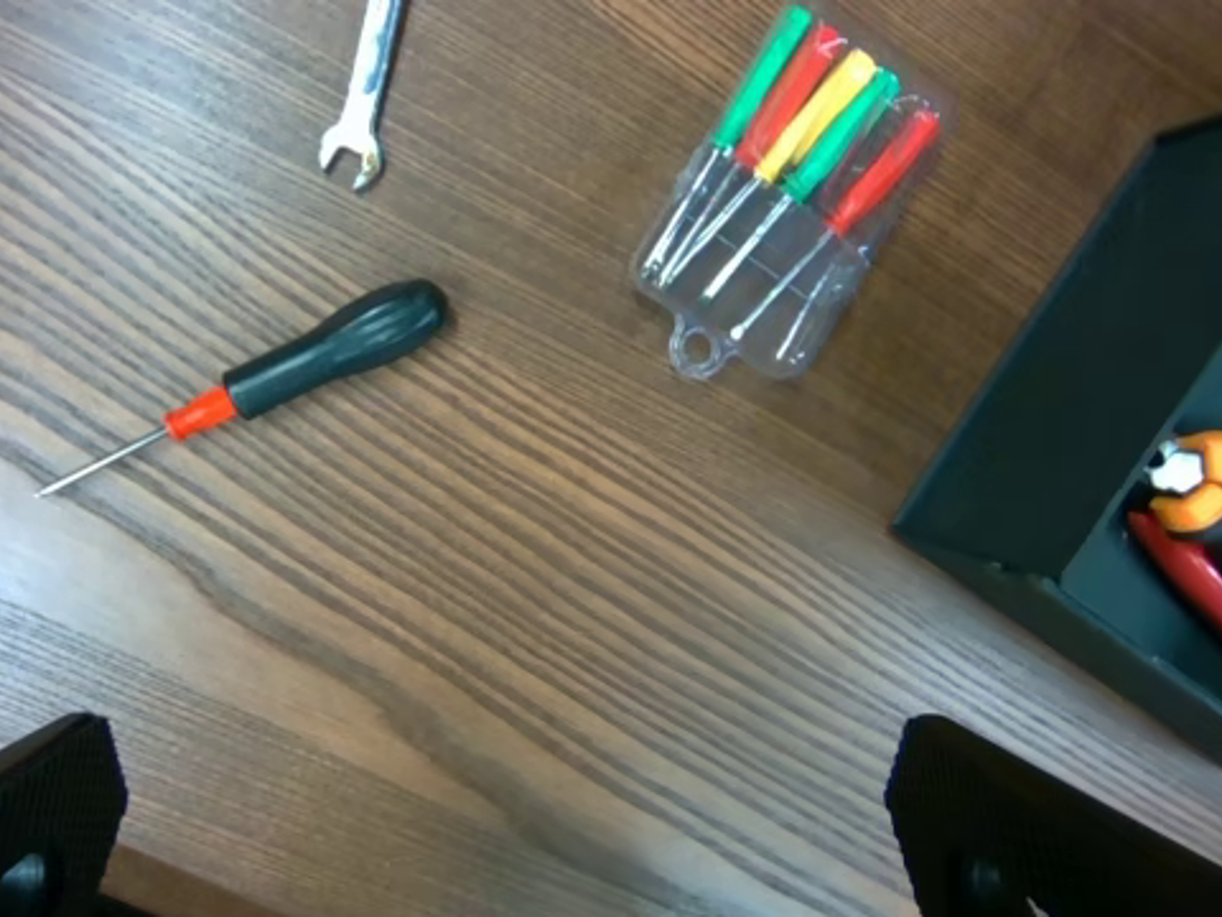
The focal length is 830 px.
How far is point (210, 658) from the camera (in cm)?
28.8
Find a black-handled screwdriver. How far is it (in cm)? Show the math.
Location: (296, 362)
Endpoints: (42, 496), (443, 295)
Apparent size = sqrt((443 - 42)^2 + (496 - 295)^2) = 449 px
True size ≈ 15.0 cm
Distance from the camera = focal length * true size / apparent size = 830 * 15.0 / 449 = 27.7 cm
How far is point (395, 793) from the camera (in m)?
0.302
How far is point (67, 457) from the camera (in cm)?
27.4
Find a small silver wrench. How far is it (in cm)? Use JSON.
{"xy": [365, 92], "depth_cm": 26.8}
